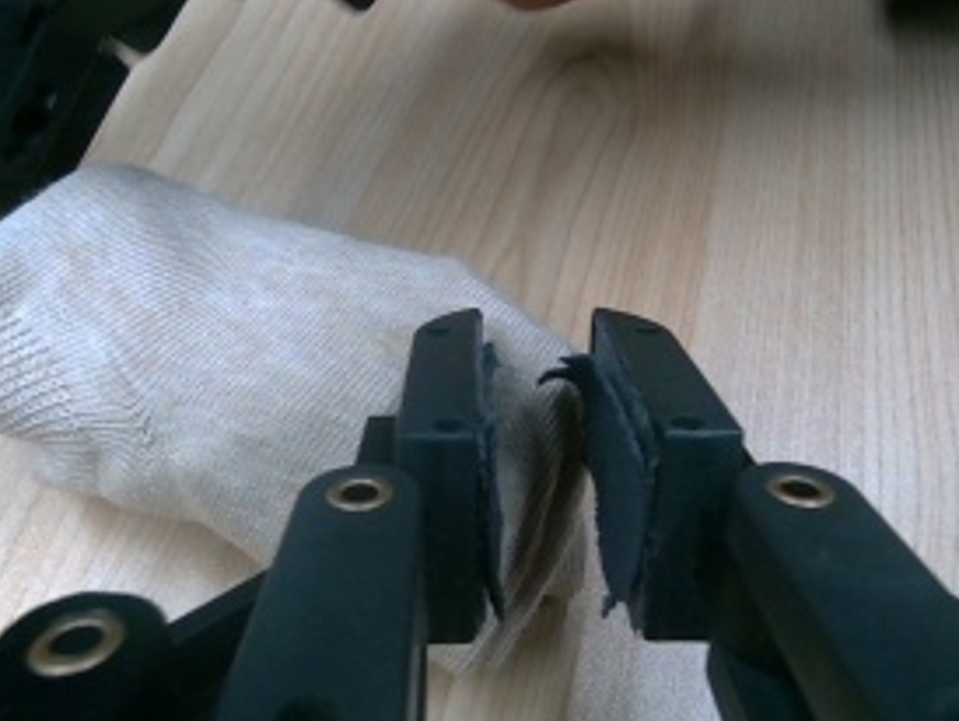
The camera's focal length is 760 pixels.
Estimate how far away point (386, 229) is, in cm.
16.4
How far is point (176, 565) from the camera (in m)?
0.12
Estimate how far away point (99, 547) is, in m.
0.13
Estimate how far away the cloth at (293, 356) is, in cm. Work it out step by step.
Actual size ≈ 4.4 cm
Opposite edges: (214, 531), (348, 238)
Size in the image = √((348 - 214)² + (531 - 238)²) = 322 px
Depth = focal length × actual size / size in the image = 760 × 4.4 / 322 = 10.4 cm
